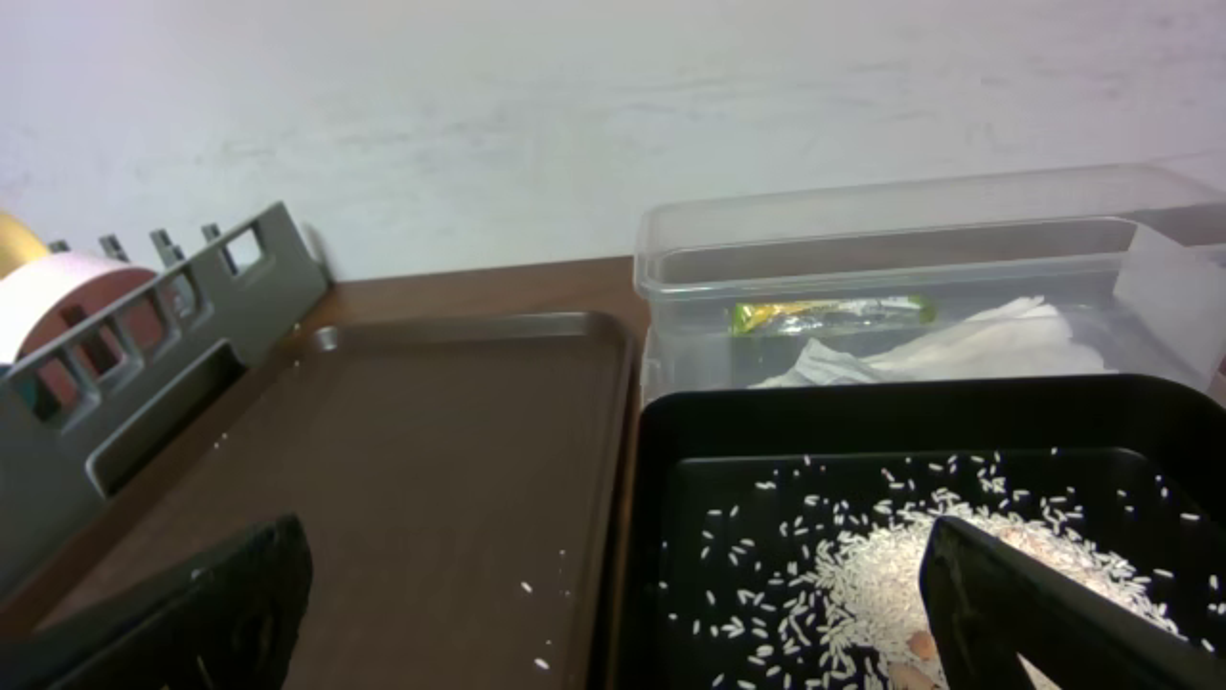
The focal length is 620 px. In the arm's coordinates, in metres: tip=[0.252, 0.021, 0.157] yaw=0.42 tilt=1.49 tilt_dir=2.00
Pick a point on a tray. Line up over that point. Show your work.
Tray: at (1087, 432)
Spot straight below the gripper: below the picture
Gap right in the picture ≈ 0.227 m
Gap up in the picture ≈ 0.195 m
Picture right, in the arm's axes = (cos(yaw), sin(yaw)) = (cos(0.42), sin(0.42)) = (0.913, 0.408)
Picture up, in the arm's axes = (-sin(yaw), cos(yaw)) = (-0.408, 0.913)
Move = gap right × picture right + gap up × picture up = 0.227 × (0.913, 0.408) + 0.195 × (-0.408, 0.913) = (0.128, 0.271) m
New position = tip + move = (0.252, 0.021) + (0.128, 0.271) = (0.380, 0.292) m
Distance to move = √(0.128² + 0.271²) = 0.300 m
Lined up to begin with (within 0.02 m)? 0.300 ≥ 0.02, so no
